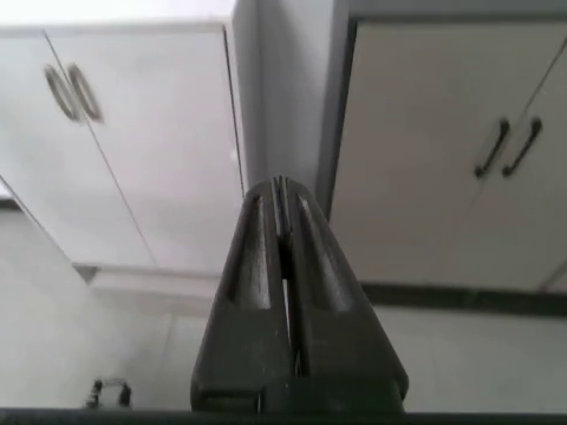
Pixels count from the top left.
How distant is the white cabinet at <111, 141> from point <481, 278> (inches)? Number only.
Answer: 38.7
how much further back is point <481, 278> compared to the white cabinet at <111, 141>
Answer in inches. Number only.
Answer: 14.1
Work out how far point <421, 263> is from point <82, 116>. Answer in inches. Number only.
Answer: 33.6
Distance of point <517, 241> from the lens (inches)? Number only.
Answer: 37.5
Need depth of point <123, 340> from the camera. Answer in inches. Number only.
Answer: 45.5
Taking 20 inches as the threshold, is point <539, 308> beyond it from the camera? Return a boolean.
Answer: true
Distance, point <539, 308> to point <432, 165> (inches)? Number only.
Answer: 29.3
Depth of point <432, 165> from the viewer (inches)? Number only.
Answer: 29.8
